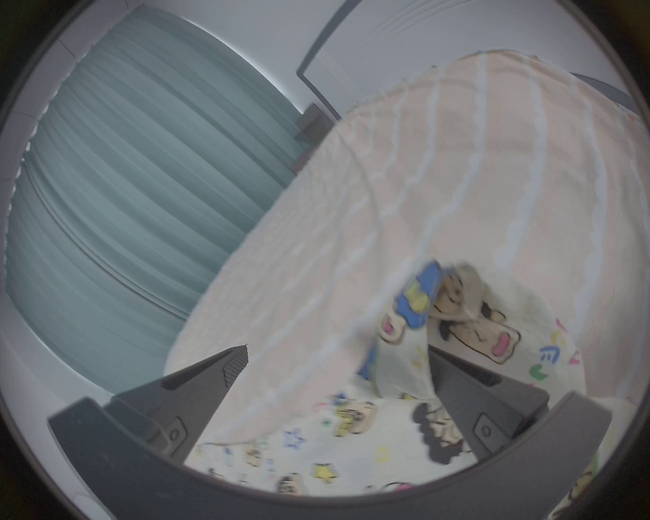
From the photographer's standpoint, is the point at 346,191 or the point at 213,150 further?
the point at 213,150

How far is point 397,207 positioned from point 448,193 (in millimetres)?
65

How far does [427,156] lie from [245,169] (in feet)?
3.840

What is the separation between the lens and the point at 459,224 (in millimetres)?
143

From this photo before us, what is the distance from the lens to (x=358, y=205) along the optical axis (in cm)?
28.5

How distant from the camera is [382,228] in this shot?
21.7 cm

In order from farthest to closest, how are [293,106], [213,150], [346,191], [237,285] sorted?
[293,106]
[213,150]
[237,285]
[346,191]

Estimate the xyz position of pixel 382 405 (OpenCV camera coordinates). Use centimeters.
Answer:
(4.2, 10.7, 10.3)

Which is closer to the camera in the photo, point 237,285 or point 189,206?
point 237,285

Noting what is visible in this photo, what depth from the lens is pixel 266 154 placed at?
110.1 cm

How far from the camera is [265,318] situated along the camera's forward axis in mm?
297

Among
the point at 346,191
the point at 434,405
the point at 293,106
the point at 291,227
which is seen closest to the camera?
the point at 434,405

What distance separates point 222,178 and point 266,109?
23.58 inches

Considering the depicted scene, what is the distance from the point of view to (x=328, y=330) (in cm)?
18.7

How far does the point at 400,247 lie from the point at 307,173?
65.4 centimetres

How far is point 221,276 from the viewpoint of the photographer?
2.690 ft

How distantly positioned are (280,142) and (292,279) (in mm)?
1251

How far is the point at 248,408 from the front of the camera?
0.190 meters

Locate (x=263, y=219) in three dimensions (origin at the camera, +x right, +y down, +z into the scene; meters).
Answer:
(-0.309, -0.200, 0.845)

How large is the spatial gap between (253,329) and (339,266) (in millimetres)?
207

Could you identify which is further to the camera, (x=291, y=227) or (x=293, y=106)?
(x=293, y=106)

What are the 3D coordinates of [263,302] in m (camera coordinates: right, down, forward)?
(-0.124, 0.086, 0.339)

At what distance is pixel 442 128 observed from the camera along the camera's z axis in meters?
0.183
